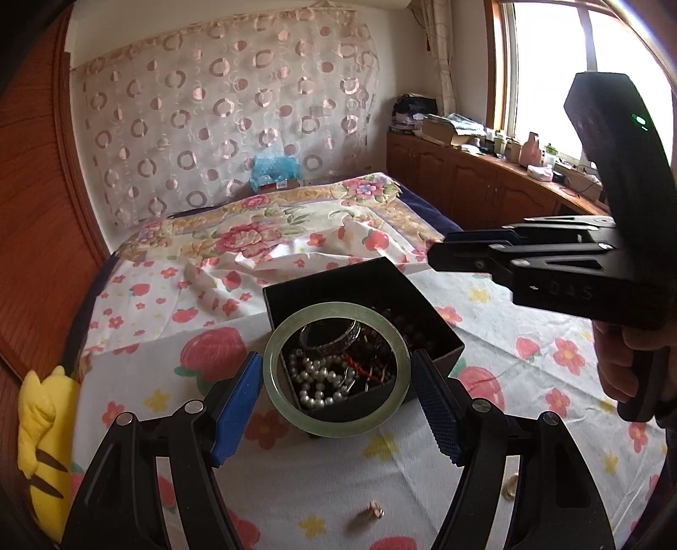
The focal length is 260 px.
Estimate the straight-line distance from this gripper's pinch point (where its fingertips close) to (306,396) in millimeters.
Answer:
87

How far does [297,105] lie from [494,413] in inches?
80.25

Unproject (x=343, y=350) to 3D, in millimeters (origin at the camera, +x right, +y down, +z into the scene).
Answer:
(4, 52, 211)

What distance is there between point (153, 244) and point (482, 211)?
1716 millimetres

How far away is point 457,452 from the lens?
0.199 ft

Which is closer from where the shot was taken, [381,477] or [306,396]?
[381,477]

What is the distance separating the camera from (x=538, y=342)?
23.1 cm

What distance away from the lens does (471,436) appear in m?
0.062

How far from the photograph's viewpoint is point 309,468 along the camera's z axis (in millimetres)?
158

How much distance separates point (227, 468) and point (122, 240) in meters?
2.205

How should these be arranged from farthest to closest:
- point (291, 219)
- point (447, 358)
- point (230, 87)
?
1. point (230, 87)
2. point (291, 219)
3. point (447, 358)

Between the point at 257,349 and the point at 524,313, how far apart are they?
1.032 ft

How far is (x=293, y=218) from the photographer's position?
1.065 meters

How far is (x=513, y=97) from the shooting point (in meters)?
1.156

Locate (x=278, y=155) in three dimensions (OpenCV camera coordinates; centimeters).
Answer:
(-45.1, -99.5, 175.0)

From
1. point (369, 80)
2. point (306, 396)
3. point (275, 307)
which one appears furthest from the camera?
point (369, 80)

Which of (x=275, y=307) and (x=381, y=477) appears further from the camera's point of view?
(x=275, y=307)

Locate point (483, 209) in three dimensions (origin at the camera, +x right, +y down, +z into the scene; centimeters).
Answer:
(85.1, -46.0, 130.5)

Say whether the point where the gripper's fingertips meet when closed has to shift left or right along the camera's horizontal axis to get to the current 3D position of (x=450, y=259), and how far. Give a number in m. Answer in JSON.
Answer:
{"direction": "right", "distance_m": 0.065}

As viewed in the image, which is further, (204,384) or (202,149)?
(202,149)

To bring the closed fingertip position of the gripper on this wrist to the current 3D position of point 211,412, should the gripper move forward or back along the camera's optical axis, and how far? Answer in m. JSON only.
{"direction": "back", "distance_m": 0.061}

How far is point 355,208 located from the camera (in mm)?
1137

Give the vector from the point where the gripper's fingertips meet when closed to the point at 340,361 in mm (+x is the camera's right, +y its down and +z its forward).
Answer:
(2, 27, 81)

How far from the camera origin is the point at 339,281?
0.249 m

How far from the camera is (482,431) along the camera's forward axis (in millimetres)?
60

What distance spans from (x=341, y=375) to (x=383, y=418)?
0.326ft

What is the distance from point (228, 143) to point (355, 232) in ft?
4.617
